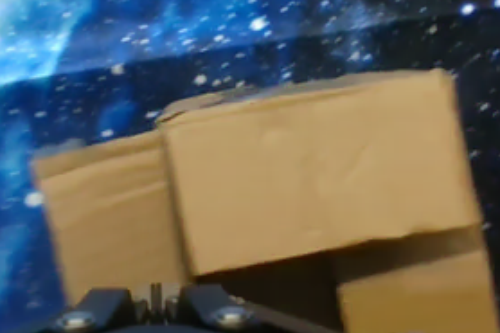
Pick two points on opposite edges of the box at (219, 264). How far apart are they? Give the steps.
True size ≈ 15.6 cm
Edge pixels: (64, 284), (478, 233)
Size in pixels = √((478 - 64)² + (284 - 233)²) = 417 px
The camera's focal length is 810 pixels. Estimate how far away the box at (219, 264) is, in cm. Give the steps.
Depth = focal length × true size / size in pixels = 810 × 15.6 / 417 = 30.3 cm
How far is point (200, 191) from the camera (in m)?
0.299
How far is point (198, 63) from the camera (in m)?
0.439
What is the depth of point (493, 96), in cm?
44.3
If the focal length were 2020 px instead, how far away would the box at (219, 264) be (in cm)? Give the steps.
Depth = focal length × true size / size in pixels = 2020 × 15.6 / 417 = 75.6 cm
